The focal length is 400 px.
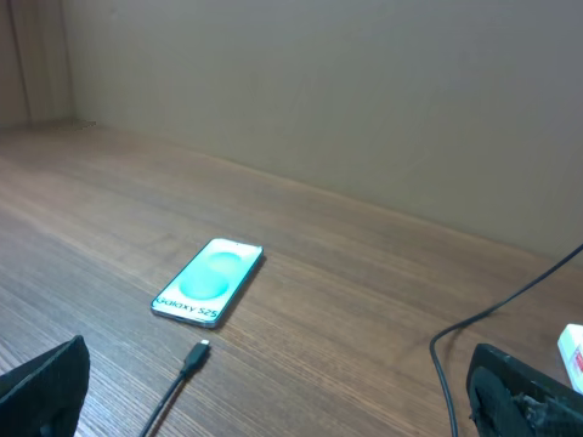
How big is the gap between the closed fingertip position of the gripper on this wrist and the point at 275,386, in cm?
23.4

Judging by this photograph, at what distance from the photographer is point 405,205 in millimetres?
630

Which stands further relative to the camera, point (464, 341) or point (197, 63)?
point (197, 63)

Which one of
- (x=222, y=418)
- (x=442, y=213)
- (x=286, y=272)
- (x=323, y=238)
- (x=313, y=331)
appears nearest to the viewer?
(x=222, y=418)

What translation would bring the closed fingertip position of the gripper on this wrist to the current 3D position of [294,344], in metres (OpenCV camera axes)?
(0.006, 0.077, 0.255)

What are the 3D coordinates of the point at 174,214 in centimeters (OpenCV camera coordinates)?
(-16.6, -0.6, 55.1)

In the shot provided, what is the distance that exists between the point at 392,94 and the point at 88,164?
528mm

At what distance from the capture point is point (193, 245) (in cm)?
48.0

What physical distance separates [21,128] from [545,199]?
994mm

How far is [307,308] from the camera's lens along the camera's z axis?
1.298 feet

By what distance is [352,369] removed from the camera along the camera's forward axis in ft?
1.088

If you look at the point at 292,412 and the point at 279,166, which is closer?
the point at 292,412

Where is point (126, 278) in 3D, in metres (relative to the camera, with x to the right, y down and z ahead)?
(-0.174, 0.063, 0.409)

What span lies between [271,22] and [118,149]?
389mm

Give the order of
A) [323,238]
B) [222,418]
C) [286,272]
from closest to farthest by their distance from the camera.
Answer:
[222,418], [286,272], [323,238]

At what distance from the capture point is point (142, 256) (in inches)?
17.58

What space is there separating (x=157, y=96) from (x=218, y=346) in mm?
638

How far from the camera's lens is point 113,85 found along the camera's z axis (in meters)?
0.870

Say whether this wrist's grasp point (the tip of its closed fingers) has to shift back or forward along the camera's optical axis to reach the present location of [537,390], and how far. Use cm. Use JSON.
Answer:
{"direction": "back", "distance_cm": 2.3}

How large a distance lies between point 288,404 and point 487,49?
48.0 cm

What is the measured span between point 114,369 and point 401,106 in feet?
1.625

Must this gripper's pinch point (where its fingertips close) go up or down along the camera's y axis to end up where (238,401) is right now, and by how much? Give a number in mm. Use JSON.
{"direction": "down", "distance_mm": 102}

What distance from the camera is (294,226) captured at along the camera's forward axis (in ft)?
1.816

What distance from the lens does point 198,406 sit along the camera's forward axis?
0.284 m

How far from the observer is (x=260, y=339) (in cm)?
35.2

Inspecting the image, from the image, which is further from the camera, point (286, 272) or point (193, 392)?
point (286, 272)

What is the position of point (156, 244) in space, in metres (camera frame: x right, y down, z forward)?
(-0.165, 0.032, 0.474)
